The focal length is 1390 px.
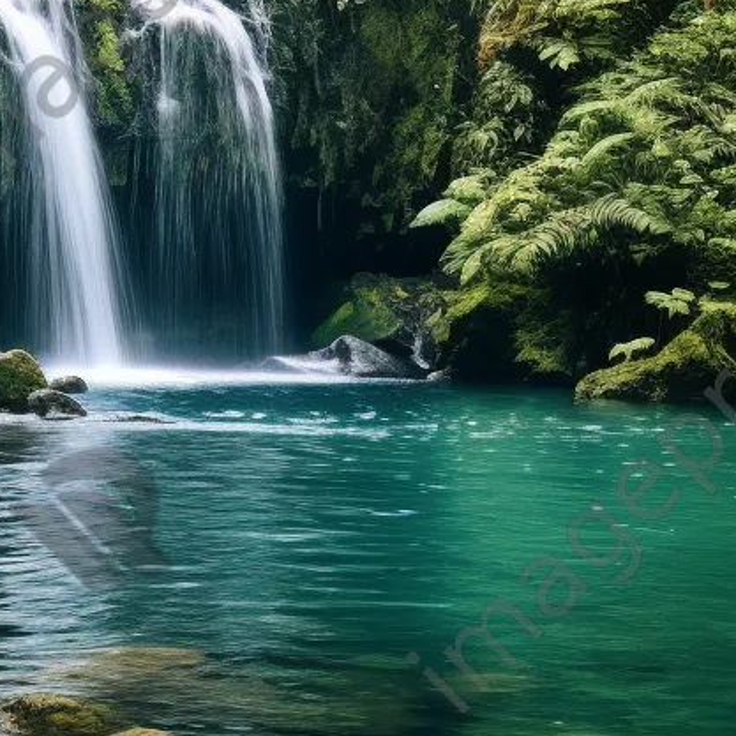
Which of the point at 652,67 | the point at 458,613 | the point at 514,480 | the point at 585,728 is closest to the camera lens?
the point at 585,728

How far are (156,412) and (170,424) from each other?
1291 millimetres

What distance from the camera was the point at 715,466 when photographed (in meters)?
11.1

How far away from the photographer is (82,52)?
2103 cm

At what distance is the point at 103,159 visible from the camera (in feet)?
71.4

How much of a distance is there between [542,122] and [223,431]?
9.43 metres

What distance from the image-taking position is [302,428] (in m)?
14.1

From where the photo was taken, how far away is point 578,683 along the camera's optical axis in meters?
5.20

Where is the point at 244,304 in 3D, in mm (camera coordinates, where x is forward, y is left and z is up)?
(23696, 2122, 1082)

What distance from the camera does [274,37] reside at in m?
23.1

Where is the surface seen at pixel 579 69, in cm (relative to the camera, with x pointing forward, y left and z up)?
(2068, -308, 436)

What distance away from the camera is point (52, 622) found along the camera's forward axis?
5918mm

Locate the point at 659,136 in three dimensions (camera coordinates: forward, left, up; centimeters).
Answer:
(1771, -363, 289)

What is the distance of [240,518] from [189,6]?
15361 millimetres

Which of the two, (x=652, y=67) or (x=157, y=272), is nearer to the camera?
(x=652, y=67)

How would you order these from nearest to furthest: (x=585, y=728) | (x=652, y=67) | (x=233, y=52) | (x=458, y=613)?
(x=585, y=728), (x=458, y=613), (x=652, y=67), (x=233, y=52)

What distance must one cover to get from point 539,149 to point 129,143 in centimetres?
645

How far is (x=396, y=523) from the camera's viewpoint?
28.3 ft

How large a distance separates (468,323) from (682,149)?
13.1 ft

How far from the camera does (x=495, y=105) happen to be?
69.4 ft

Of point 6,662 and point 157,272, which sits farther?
point 157,272

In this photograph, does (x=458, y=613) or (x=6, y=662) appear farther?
(x=458, y=613)

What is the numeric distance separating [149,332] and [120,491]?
13.4 metres
